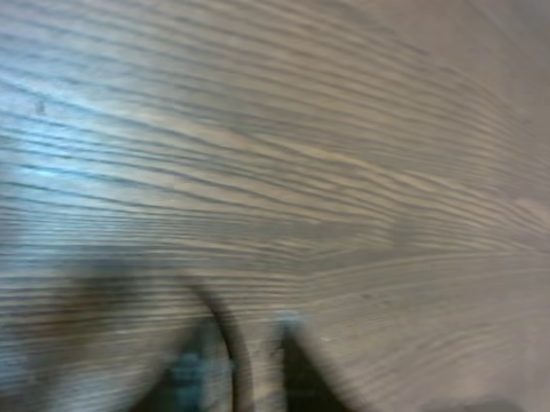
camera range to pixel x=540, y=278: 23.8 in.
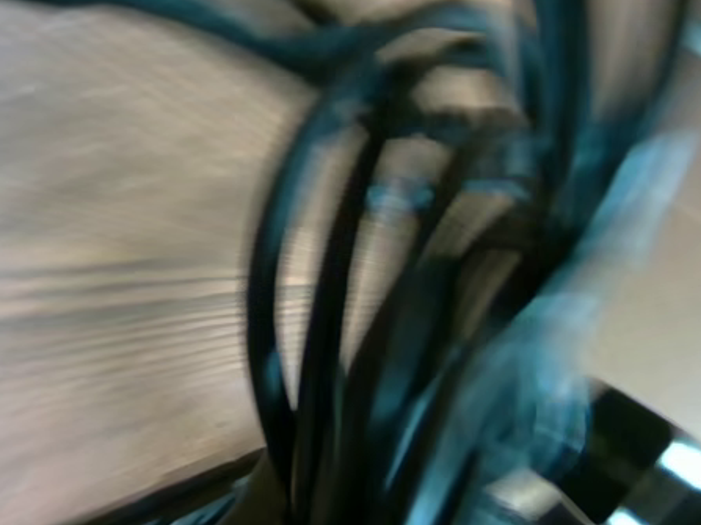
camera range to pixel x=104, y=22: 5.3 in.
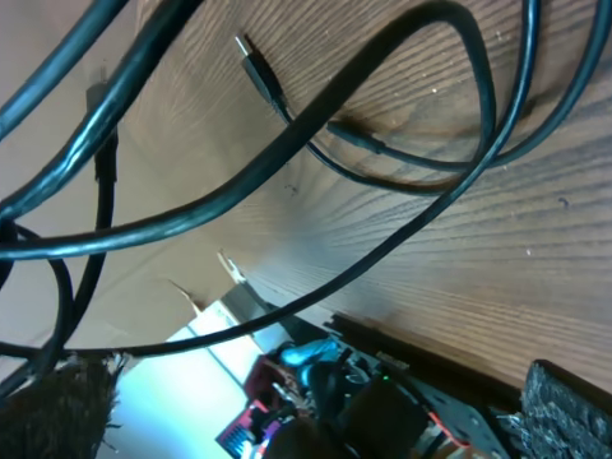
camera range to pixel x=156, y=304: 32.3 in.
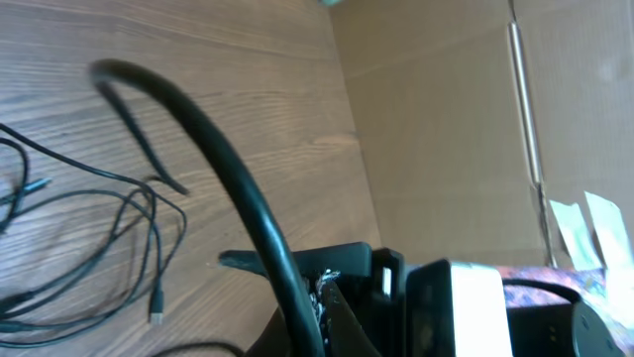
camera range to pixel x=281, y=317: 2.7 in.
